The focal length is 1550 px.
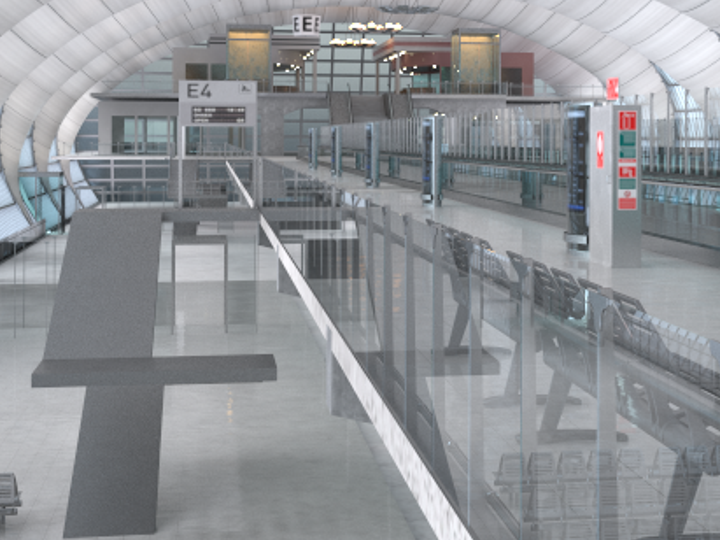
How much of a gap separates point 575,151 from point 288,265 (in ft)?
12.7

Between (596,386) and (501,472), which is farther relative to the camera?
(501,472)

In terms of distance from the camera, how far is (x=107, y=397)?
99.3 feet

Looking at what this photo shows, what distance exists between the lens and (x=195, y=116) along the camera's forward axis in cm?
3211

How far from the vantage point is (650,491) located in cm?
336

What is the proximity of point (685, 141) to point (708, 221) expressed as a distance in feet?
19.5

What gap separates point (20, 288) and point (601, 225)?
1435 inches

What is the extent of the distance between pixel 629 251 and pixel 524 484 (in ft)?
41.7

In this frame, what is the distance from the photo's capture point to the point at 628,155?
56.1ft

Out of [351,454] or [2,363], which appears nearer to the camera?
[351,454]

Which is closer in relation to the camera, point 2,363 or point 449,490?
point 449,490

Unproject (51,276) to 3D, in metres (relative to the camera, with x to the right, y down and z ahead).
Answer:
(-9.79, 0.13, 51.45)

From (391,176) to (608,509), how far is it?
4631 centimetres

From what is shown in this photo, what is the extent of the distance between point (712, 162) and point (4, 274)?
33410 millimetres

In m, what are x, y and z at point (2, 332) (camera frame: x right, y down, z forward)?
(-11.27, 1.90, 51.47)

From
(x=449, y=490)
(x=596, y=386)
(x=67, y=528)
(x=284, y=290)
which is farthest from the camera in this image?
(x=67, y=528)

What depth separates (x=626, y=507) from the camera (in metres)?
3.57

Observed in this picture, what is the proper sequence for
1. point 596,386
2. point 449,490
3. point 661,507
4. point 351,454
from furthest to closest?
point 351,454
point 449,490
point 596,386
point 661,507

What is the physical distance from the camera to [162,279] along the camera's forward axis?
51.8 metres

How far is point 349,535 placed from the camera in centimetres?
2574

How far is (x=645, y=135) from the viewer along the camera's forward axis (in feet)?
84.4

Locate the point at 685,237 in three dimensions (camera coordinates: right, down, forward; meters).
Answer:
(3.94, -0.38, 18.58)

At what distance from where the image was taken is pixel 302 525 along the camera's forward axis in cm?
2651
